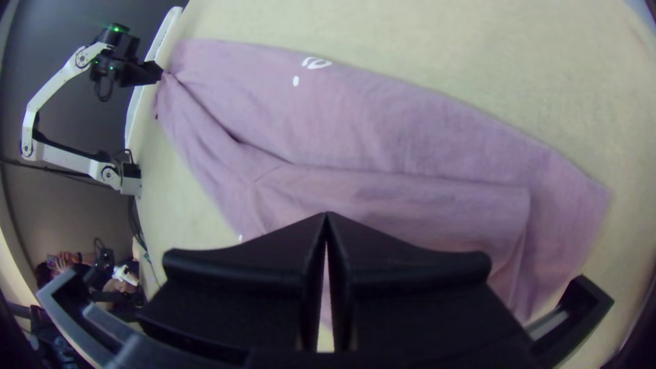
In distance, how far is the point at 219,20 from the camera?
0.308 m

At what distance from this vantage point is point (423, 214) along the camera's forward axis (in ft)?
0.341

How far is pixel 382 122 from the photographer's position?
12.6 cm

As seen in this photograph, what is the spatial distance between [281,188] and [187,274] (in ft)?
0.398

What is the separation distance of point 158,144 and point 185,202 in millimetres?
197

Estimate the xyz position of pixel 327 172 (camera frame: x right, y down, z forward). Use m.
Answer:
(-0.001, 0.009, 0.140)

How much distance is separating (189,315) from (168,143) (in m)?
0.411

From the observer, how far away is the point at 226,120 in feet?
0.728

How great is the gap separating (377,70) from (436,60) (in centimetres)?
4.0

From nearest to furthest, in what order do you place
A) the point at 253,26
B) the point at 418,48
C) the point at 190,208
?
the point at 418,48
the point at 253,26
the point at 190,208

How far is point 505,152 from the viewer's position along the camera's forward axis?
90 millimetres

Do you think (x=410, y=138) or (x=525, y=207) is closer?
(x=525, y=207)

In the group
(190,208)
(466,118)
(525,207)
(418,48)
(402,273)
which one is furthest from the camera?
(190,208)

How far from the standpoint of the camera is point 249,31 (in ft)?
0.798

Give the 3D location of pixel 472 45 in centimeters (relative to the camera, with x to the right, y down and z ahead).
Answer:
(8.9, -6.9, 11.4)

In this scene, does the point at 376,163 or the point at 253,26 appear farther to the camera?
the point at 253,26

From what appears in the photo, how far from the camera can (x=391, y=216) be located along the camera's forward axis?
0.114 metres

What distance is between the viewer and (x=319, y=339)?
0.470ft

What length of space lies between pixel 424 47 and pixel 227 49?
0.790 ft

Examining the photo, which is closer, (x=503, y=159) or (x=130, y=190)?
(x=503, y=159)

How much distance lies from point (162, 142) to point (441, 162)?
0.458 metres

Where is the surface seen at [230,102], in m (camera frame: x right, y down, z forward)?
(-0.101, -0.056, 0.223)

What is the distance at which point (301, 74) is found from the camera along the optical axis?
167 mm
